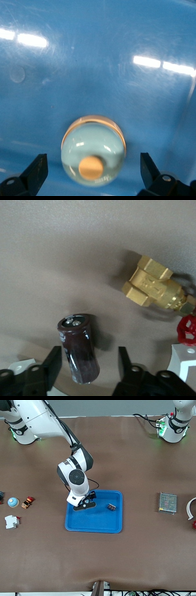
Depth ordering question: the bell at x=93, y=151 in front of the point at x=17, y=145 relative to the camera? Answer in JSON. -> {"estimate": true}
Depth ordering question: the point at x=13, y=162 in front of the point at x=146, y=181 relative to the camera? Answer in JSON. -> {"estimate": false}
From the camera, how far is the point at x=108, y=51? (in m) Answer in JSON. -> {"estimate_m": 0.151}
